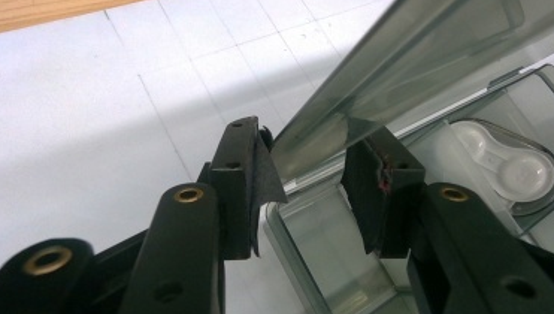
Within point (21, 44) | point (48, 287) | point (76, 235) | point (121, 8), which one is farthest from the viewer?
point (121, 8)

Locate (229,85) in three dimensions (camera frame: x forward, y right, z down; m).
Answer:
(0.193, -0.028, -0.042)

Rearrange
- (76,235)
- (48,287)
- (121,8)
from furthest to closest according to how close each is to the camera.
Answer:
(121,8) > (76,235) > (48,287)

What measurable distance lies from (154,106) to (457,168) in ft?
0.530

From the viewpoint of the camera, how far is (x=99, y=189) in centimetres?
15.7

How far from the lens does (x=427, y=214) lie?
0.073 meters

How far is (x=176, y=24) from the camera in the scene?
20.3cm

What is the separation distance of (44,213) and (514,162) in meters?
0.228

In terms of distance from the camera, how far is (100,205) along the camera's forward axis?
0.154 m

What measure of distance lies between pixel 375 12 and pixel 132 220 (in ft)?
0.716

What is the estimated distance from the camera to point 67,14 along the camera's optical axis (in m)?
0.193

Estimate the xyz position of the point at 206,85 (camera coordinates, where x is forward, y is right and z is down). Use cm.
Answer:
(19.0, -4.1, -4.1)

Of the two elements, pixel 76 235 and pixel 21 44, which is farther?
pixel 21 44

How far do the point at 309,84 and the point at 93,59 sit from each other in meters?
0.125

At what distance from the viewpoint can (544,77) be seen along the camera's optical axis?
18.9 centimetres

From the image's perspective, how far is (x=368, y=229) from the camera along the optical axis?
93 millimetres

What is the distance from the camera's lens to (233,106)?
0.618 feet

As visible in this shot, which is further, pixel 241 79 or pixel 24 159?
pixel 241 79

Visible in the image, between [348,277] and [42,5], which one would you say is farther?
[42,5]

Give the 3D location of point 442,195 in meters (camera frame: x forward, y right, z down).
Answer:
(0.075, 0.039, 0.009)

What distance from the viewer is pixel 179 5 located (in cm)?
21.0

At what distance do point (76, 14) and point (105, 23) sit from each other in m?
0.017
